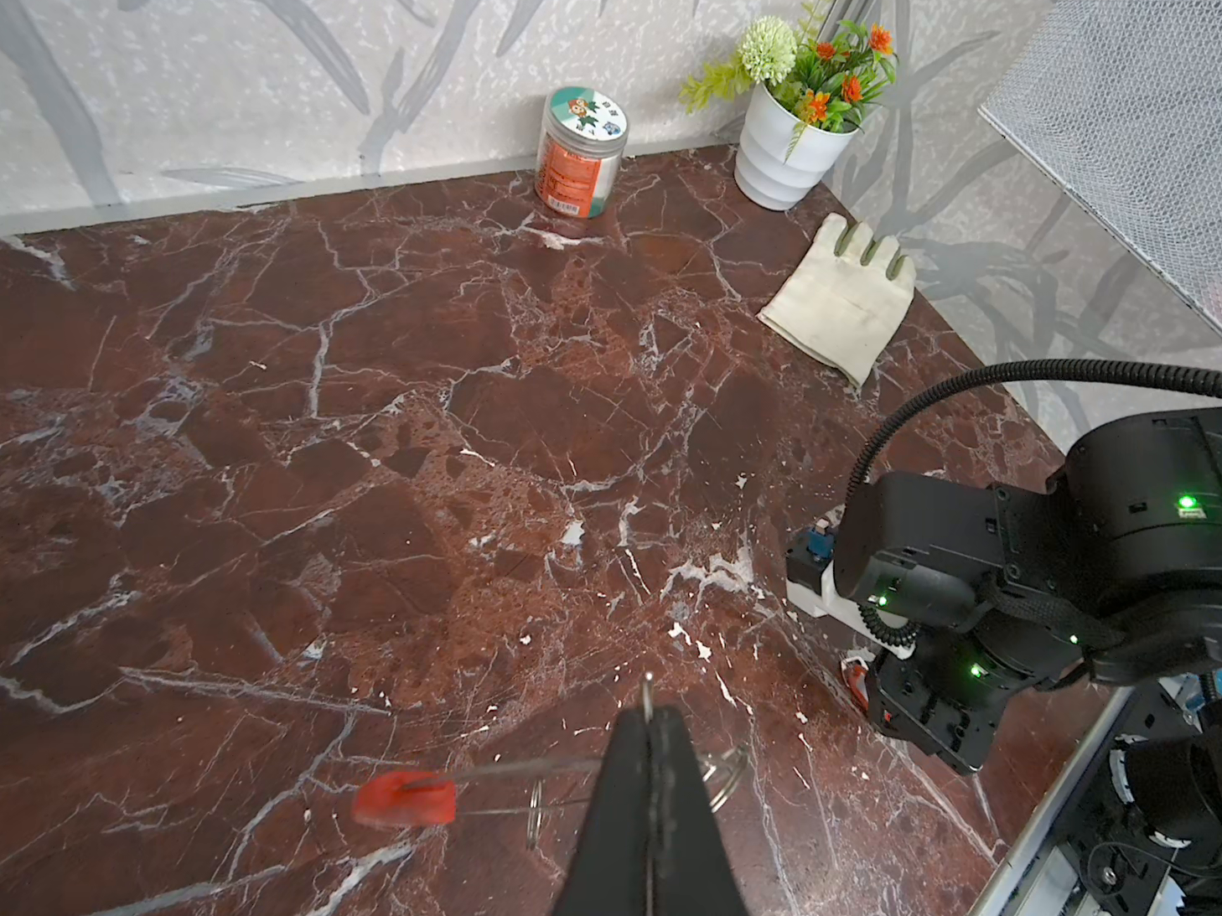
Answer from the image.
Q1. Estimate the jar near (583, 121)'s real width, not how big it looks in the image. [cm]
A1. 8.0 cm

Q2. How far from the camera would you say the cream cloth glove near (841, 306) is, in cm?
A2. 65.1 cm

